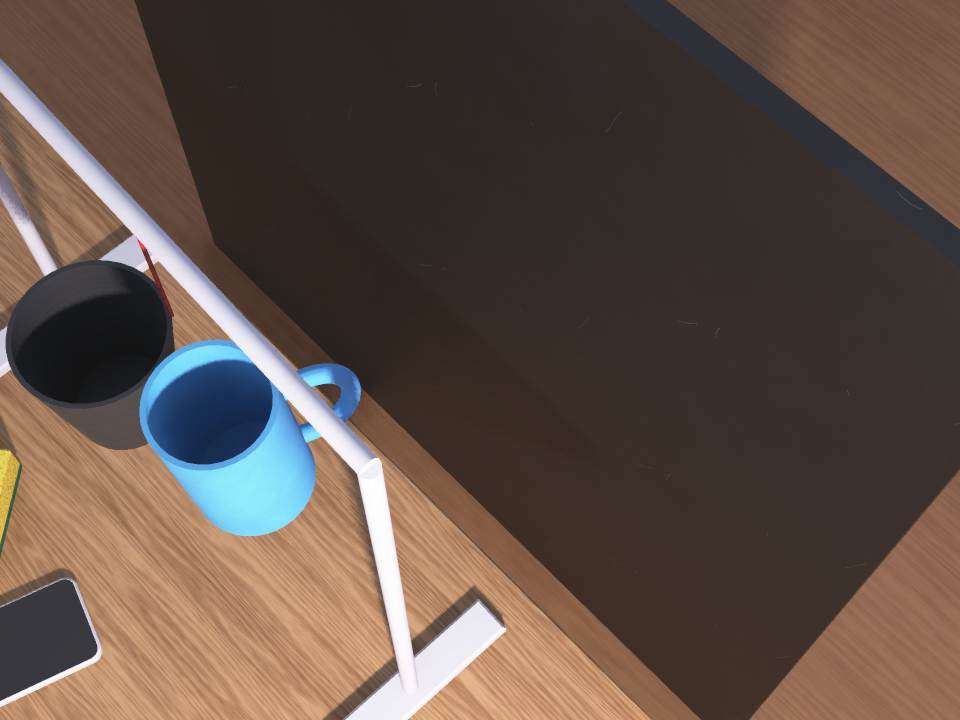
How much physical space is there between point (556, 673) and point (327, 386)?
1041 millimetres

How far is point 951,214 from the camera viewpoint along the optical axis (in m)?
2.166

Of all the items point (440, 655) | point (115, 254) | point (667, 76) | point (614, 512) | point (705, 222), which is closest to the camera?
point (667, 76)

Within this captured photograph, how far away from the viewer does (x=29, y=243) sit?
107.9cm

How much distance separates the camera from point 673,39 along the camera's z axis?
871mm

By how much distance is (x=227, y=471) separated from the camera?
668mm

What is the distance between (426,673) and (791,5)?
5.271 ft

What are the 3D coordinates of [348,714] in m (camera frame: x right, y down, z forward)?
(-0.094, 0.253, 1.035)

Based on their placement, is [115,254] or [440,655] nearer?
[440,655]

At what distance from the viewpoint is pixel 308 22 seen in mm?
1289

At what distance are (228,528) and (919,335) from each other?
43.0cm

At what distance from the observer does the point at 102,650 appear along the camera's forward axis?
1063mm

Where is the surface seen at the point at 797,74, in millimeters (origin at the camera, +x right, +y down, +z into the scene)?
(499, -448, 2274)

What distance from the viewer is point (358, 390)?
28.61 inches

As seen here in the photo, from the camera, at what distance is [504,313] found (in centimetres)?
140.4

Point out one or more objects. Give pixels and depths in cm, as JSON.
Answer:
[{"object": "mug", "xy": [222, 421], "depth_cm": 76.8}]

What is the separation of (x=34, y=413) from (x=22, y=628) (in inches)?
6.93

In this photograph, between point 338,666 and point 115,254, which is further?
point 115,254
